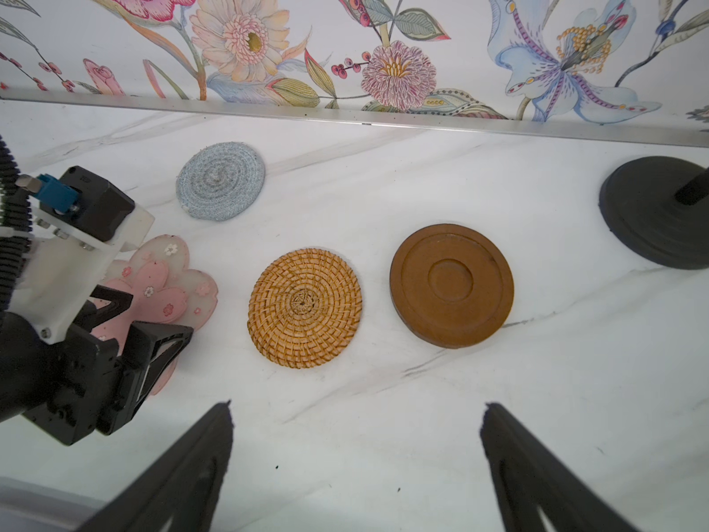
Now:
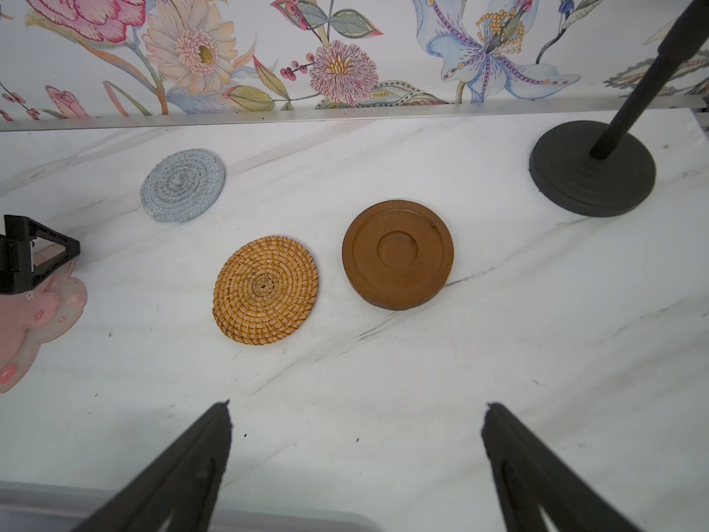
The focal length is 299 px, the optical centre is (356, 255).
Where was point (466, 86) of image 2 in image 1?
[531, 102]
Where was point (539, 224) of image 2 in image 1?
[608, 269]
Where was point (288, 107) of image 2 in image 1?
[333, 105]
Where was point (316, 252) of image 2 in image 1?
[360, 272]
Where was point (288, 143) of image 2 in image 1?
[333, 146]
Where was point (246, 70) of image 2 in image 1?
[294, 63]
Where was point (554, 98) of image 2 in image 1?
[626, 125]
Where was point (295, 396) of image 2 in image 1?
[332, 430]
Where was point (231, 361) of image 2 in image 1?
[265, 382]
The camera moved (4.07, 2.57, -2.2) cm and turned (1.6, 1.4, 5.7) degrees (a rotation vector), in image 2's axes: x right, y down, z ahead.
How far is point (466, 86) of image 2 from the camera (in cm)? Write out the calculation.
Match in image 1: (531, 102)
Lens distortion: small, but non-square pixels can throw off triangulation
Estimated depth ≈ 39.1 cm
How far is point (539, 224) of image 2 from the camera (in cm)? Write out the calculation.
Match in image 1: (608, 269)
Lens distortion: small
Corrected for the turn = (608, 269) rotated by (-1.6, -1.4, -5.7) degrees = (596, 253)
Parallax in x = 596 − 539 = 57 px
Pixels from centre = 596 − 356 = 240 px
Depth = (focal length × move right − pixels from centre × move ahead) / parallax = (299 × 4.07 − 240 × (-2.2)) / 57 = (1216.93 − (-528)) / 57 = 1744.93 / 57 = 30.6 cm
